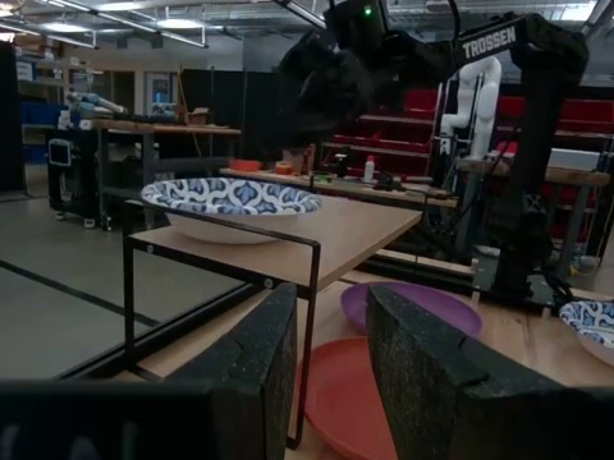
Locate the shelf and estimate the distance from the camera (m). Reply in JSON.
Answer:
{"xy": [342, 237], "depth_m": 0.455}

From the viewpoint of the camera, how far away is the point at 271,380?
65mm

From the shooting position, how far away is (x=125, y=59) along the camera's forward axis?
4.798m

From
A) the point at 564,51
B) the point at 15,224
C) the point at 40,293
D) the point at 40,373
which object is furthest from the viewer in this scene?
the point at 15,224

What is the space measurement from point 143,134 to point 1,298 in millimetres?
1762

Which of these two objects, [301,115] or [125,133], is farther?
[125,133]

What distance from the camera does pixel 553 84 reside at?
62.2cm

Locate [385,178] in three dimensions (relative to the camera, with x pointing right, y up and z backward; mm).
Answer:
(600, 396, -3190)

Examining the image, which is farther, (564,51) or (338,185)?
(338,185)

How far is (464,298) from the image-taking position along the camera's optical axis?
2.345 feet

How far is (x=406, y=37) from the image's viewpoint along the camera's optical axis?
19.89 inches

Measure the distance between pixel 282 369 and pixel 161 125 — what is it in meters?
3.734

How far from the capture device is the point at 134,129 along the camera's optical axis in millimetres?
3431

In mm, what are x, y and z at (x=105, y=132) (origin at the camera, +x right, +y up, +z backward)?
(-1796, 871, -3650)

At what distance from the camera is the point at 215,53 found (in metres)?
4.720

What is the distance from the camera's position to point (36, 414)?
3.4 centimetres

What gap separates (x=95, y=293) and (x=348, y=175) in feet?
6.670

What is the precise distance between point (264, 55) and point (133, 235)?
4.713 metres
